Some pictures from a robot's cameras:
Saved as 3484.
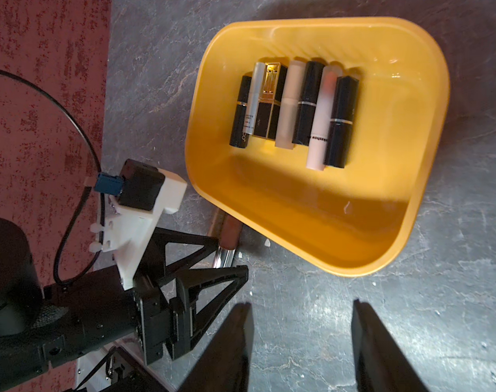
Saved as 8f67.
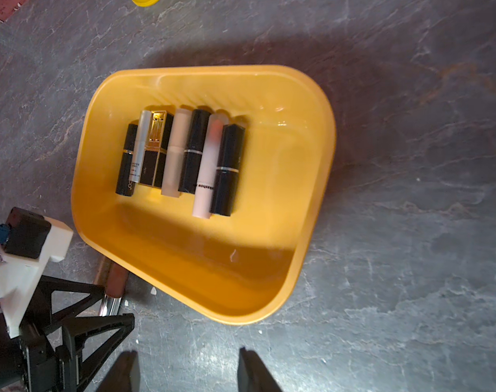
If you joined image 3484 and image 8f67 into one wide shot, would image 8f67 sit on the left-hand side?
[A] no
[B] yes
[A]
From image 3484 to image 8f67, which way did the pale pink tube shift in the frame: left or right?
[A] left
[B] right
[A]
